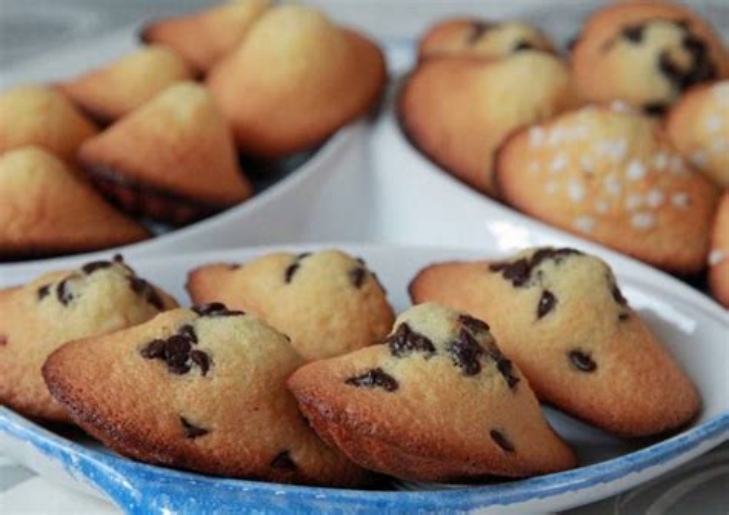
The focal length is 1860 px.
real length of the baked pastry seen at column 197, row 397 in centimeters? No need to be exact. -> ~7 centimetres
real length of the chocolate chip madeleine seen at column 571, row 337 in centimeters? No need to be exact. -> ~7 centimetres
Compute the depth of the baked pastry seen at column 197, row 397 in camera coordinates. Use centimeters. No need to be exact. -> ~39 centimetres
